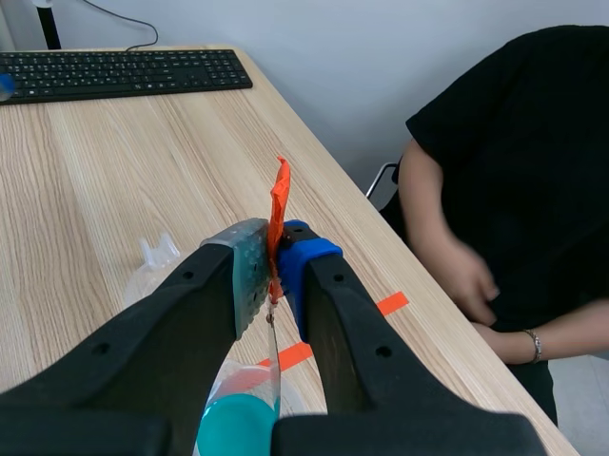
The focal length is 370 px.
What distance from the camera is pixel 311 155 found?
658 millimetres

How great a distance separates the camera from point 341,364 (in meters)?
0.07

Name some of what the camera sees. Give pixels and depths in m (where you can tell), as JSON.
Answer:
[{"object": "orange ribbon", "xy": [278, 205]}, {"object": "blue liquid", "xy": [236, 428], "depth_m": 0.345}]

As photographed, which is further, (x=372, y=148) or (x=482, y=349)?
(x=372, y=148)

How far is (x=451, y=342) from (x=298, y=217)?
273 millimetres

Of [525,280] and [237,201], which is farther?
[525,280]

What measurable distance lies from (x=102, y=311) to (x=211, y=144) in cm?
31.5

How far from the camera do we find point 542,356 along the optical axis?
0.65 meters

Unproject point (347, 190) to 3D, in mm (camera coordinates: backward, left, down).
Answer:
(-625, -63, -60)

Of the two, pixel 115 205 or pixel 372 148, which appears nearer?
pixel 115 205

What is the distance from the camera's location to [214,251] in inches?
3.90

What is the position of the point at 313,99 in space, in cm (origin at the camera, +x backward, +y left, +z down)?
(-88.9, -0.9, -30.3)

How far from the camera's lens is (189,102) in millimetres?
664

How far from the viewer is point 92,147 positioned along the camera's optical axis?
541 mm

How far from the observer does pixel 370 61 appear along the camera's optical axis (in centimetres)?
80.5

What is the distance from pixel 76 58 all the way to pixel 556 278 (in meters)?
0.90

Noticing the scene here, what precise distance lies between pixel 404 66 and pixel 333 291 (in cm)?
82.7

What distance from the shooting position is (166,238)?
15.18 inches
